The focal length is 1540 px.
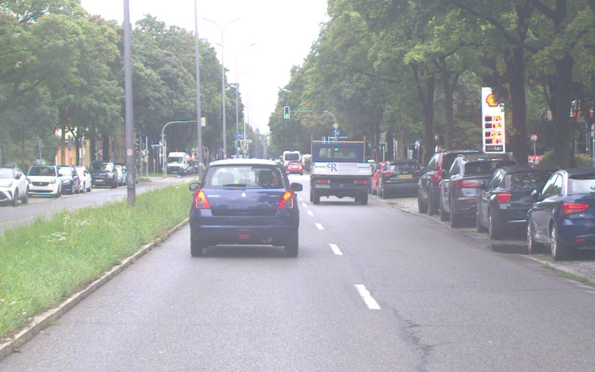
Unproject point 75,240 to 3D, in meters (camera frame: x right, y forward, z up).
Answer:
(-2.59, 17.85, -0.63)

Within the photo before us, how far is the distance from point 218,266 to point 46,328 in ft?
29.4

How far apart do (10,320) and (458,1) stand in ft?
91.5

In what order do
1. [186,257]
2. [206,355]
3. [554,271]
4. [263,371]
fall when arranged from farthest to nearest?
[186,257] > [554,271] > [206,355] > [263,371]

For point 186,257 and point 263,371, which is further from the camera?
point 186,257

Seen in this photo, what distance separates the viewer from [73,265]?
1622cm

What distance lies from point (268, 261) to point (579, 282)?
201 inches

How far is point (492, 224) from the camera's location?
32736 mm

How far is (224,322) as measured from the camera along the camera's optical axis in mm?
14291

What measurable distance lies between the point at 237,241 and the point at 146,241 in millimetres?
1648

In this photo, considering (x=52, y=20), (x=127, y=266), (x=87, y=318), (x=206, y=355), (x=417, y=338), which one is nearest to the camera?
(x=206, y=355)

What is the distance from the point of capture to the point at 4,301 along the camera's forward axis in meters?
11.7

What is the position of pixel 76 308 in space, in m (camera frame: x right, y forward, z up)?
(-2.13, 14.78, -1.17)

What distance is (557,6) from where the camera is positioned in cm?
4380

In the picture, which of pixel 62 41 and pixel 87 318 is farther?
pixel 62 41

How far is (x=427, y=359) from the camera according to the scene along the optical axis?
11.8 meters

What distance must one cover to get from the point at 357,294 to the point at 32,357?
617 cm

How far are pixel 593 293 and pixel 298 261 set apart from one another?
591 centimetres

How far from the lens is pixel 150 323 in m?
14.2

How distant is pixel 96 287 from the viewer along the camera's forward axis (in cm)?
1691

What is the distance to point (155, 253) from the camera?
78.3 feet

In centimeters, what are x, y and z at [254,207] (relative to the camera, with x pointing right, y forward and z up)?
(-63, 2257, -32)
